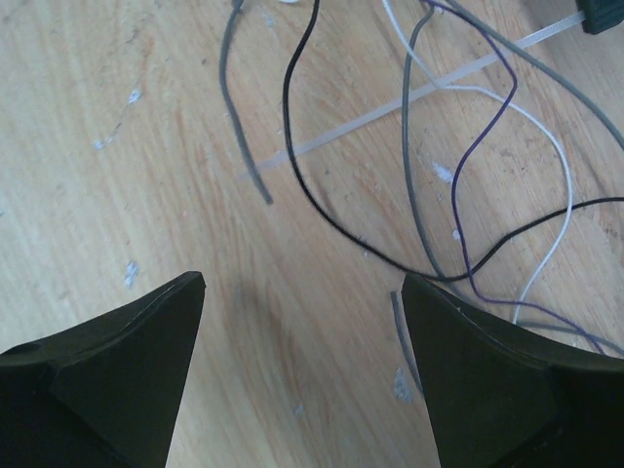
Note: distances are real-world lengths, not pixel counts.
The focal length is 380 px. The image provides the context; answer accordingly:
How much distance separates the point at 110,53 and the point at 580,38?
11.32 inches

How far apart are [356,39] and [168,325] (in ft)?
0.607

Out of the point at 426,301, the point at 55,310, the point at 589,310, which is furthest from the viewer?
the point at 589,310

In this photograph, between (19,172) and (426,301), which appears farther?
(19,172)

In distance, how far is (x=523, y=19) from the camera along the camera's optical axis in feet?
0.800

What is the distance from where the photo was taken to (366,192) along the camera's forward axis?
20.3cm

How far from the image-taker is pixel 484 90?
9.02 inches

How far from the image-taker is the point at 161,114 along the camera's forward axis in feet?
0.613

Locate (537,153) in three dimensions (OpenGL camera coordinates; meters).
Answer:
(0.135, 0.050, -0.230)

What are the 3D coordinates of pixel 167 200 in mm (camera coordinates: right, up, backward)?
(-70, 17, -181)

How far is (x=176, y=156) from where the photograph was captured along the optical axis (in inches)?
7.30

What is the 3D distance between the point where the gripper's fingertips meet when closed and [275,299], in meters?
0.040

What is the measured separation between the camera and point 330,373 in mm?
185

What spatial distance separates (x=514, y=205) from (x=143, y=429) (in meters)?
0.213

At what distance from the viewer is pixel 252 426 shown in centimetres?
17.4

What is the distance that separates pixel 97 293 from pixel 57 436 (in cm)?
11.4

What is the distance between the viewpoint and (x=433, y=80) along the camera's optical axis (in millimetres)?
223

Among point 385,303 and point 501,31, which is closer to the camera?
point 385,303

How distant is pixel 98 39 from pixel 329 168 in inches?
5.11

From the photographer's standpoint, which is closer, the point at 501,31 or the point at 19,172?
the point at 19,172

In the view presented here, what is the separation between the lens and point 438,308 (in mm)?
109

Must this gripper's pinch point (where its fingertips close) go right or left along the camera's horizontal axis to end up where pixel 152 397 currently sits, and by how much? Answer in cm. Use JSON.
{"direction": "left", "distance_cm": 3.8}

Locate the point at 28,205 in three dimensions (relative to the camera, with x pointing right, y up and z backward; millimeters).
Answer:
(-127, 14, -168)

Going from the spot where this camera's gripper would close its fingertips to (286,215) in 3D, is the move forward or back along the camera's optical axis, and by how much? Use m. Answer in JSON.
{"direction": "forward", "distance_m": 0.043}

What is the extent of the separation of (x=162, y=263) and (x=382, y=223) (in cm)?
11.1

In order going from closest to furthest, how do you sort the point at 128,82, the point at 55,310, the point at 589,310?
the point at 55,310 → the point at 128,82 → the point at 589,310

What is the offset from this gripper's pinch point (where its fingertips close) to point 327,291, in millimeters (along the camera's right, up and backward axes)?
(12, -9, -42)
